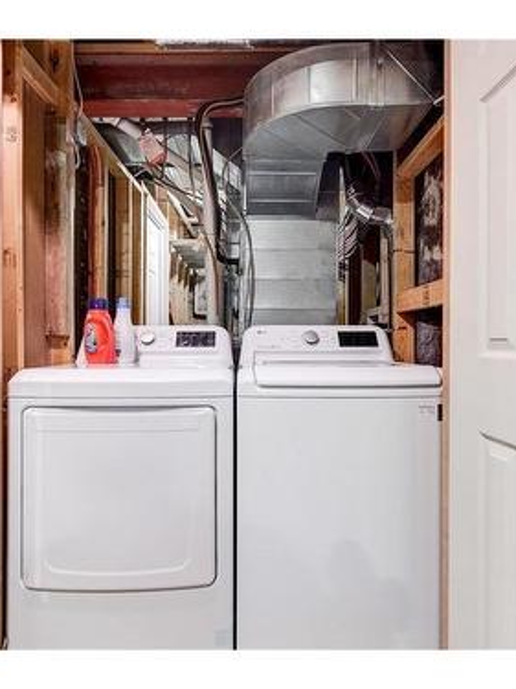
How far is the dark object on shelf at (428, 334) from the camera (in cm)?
191.0
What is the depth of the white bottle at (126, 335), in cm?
181.2
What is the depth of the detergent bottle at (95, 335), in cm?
175.8
